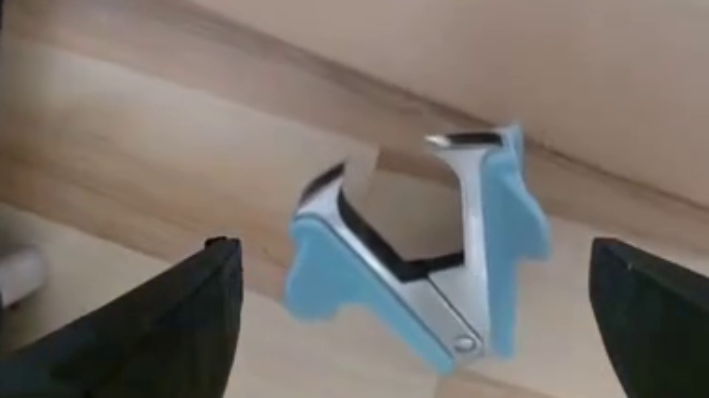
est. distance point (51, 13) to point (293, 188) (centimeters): 7.2
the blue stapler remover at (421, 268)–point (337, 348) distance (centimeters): 4.1
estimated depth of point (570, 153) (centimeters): 12.8
